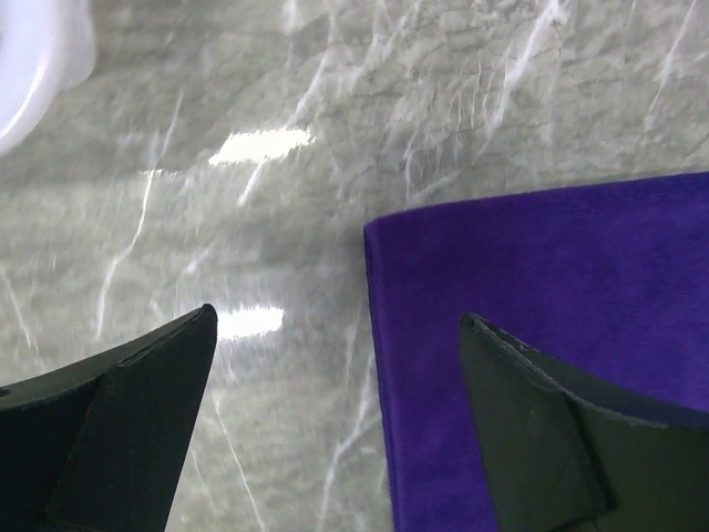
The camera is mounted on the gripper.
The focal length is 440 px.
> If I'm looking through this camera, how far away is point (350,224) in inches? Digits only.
8.6
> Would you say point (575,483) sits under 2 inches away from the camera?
Nope
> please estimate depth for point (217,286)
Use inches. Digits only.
8.7
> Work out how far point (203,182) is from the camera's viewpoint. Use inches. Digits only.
8.2
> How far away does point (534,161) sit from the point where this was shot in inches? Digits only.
8.6
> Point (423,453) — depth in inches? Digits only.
9.8
